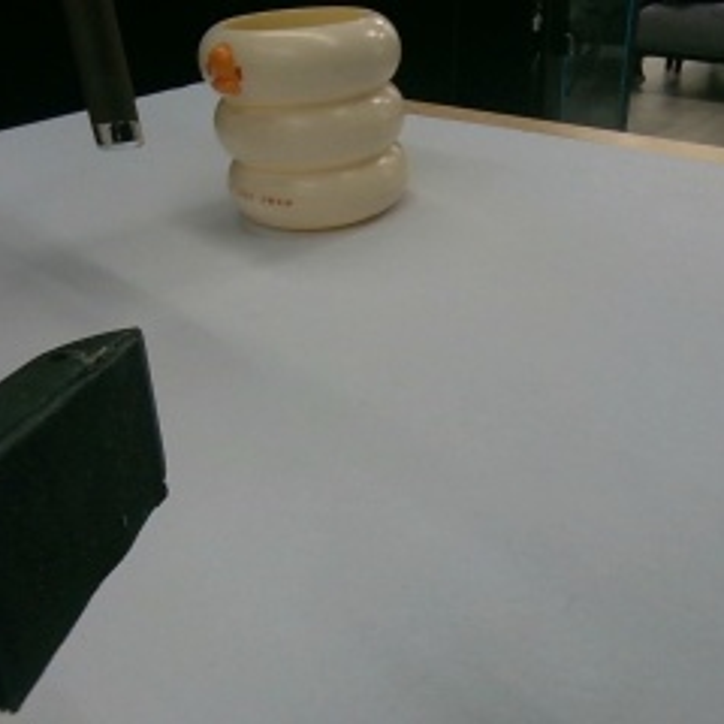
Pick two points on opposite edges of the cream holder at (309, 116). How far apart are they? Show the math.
Real span ≈ 9.8 cm
Edge pixels: (215, 123), (402, 113)
Apparent span = √((402 - 215)² + (123 - 113)²) = 187 px
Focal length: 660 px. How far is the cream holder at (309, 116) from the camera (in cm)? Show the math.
Distance = focal length × real span / apparent span = 660 × 9.8 / 187 = 34.6 cm
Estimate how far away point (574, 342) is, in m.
0.26
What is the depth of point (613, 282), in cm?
29.8
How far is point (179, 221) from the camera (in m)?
0.38
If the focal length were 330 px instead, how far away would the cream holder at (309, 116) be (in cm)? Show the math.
Distance = focal length × real span / apparent span = 330 × 9.8 / 187 = 17.3 cm
